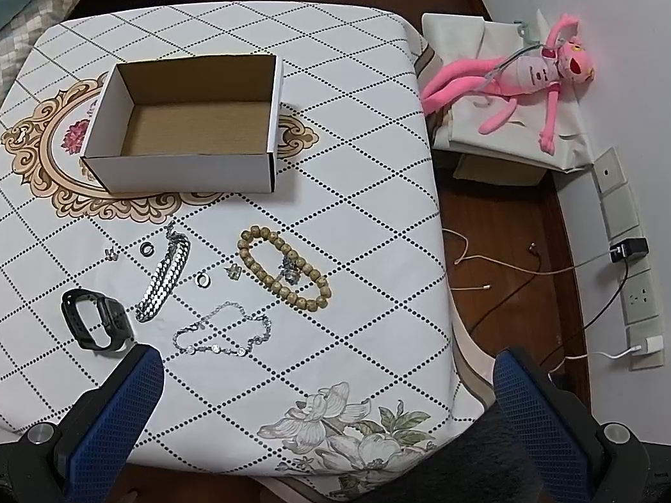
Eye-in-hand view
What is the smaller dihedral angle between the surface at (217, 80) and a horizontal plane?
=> approx. 87°
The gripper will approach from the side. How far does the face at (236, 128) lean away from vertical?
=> approx. 88°
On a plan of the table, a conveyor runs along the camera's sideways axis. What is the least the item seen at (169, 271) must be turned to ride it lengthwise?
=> approx. 73°
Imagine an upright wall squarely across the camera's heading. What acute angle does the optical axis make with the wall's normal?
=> approx. 70°
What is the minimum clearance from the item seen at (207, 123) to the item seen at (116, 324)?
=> approx. 4 inches
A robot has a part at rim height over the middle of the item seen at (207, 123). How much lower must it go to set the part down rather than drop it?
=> approx. 3 inches
